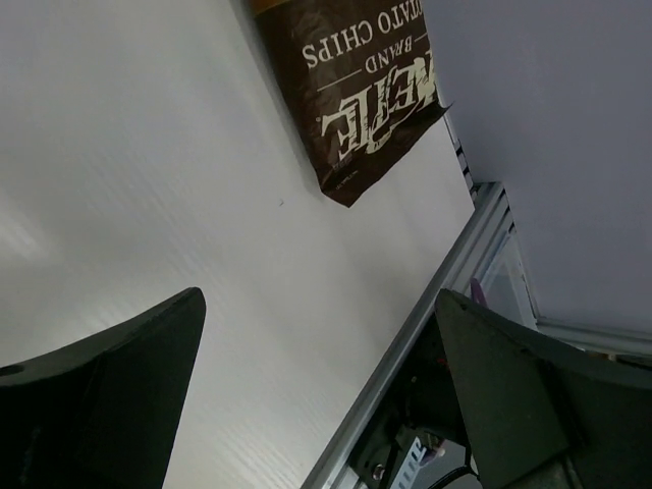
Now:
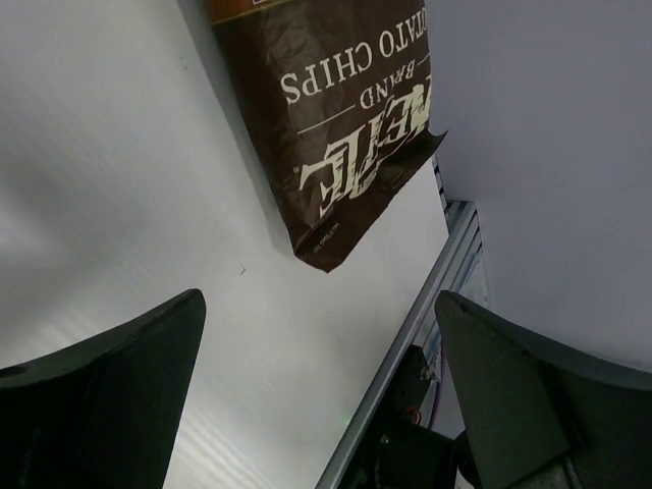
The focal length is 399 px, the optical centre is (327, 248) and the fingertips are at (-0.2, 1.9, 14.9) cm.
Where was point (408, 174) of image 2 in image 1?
[417, 136]
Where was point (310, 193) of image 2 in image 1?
[330, 139]
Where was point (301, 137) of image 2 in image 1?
[320, 93]
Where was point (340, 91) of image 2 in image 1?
[348, 58]
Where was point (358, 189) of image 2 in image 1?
[374, 146]
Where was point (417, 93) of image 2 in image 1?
[418, 65]
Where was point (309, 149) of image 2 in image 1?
[327, 103]
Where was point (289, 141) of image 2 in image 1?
[311, 97]
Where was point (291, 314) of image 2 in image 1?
[322, 246]
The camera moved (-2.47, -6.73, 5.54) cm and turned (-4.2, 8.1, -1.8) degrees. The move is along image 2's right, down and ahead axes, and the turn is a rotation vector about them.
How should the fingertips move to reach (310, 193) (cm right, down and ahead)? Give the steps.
In image 1: (330, 139)
Lens distortion: small
Corrected for the turn = (330, 139) rotated by (4.2, -8.1, 1.8) degrees = (277, 105)
Parallax in y = 105 - 193 = -88 px
Pixels from centre = 105 - 248 = -143 px
Depth = (focal length × move down - pixels from centre × move ahead) / parallax = (399 × (-6.73) - (-143) × 5.54) / (-88) = (-2685.27 - (-792.22)) / (-88) = -1893.05 / (-88) = 21.5 cm
Right of the camera = (x - centre x) × depth / focal length = (310 - 327) × 21.5 / 399 = -0.9 cm
Down from the camera = (y - centre y) × depth / focal length = (193 - 248) × 21.5 / 399 = -3.0 cm
Offset = (right, down, depth) - fingertips = (-0.9, -3.0, 21.5) - (-0.2, 1.9, 14.9) = (-0.7, -4.9, 6.6) cm
Between the fingers? no
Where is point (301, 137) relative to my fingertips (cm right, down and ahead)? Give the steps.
In image 1: (320, 93)
Lens distortion: small
Corrected for the turn = (320, 93) rotated by (4.2, -8.1, 1.8) degrees = (267, 55)
Parallax in y = 55 - 137 = -82 px
Pixels from centre = 55 - 248 = -193 px
Depth = (focal length × move down - pixels from centre × move ahead) / parallax = (399 × (-6.73) - (-193) × 5.54) / (-82) = (-2685.27 - (-1069.22)) / (-82) = -1616.05 / (-82) = 19.7 cm
Right of the camera = (x - centre x) × depth / focal length = (301 - 327) × 19.7 / 399 = -1.3 cm
Down from the camera = (y - centre y) × depth / focal length = (137 - 248) × 19.7 / 399 = -5.5 cm
Offset = (right, down, depth) - fingertips = (-1.3, -5.5, 19.7) - (-0.2, 1.9, 14.9) = (-1.1, -7.4, 4.8) cm
Between the fingers? no
